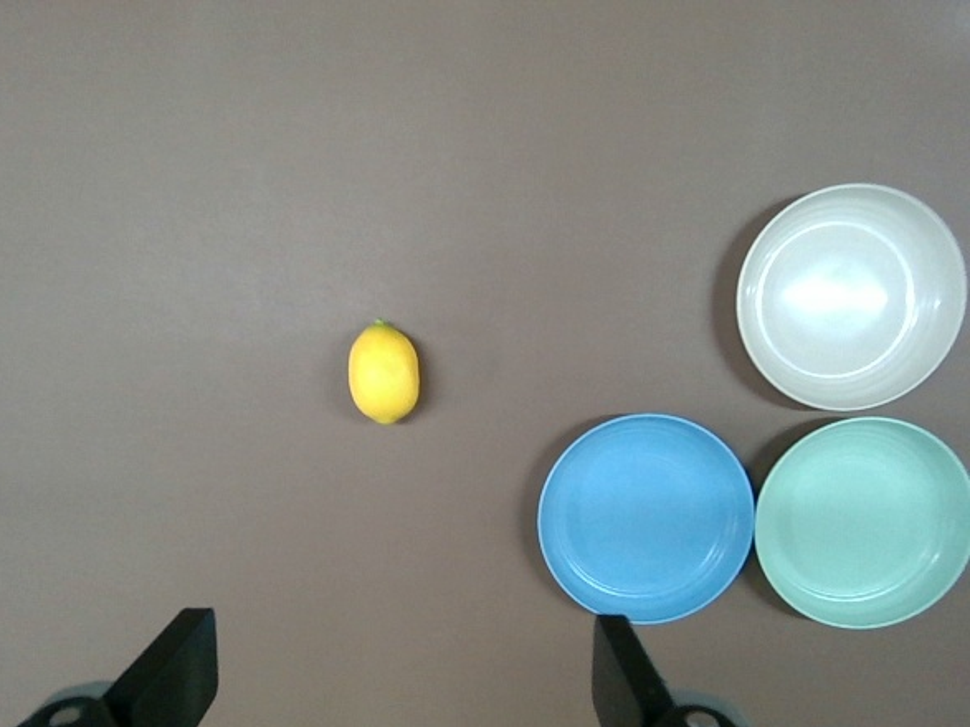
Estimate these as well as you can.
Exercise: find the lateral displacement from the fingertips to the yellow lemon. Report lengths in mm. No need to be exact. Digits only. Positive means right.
-42
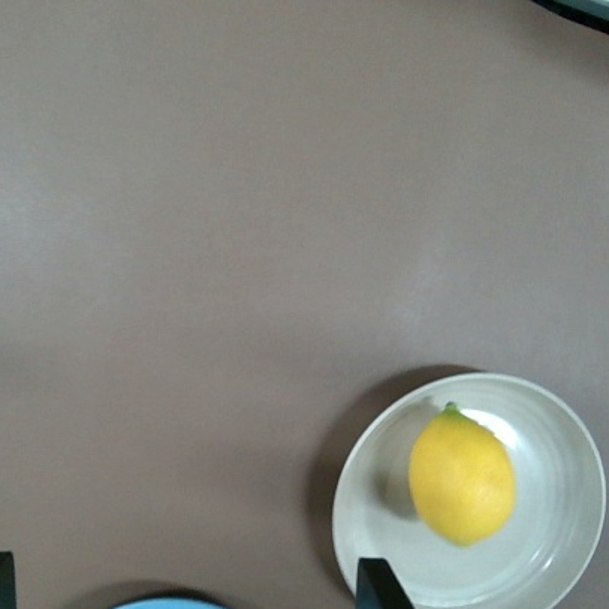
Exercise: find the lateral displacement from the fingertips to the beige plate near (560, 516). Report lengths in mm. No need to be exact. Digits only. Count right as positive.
257
